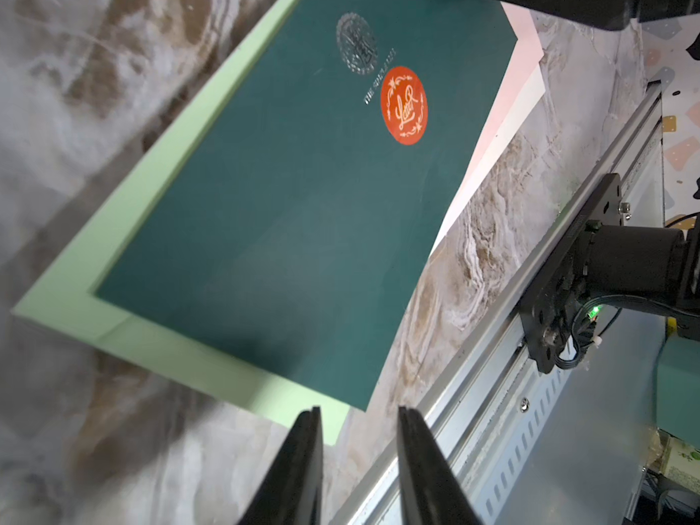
Question: If the two objects switched spots, which would shift left in the camera's view, the orange seal or the dark green envelope?
Answer: the orange seal

Question: Suppose a pointer is wrongly resting on the dark green envelope instead of the orange seal. To fix it, should it slide right or left in the picture?
Answer: right

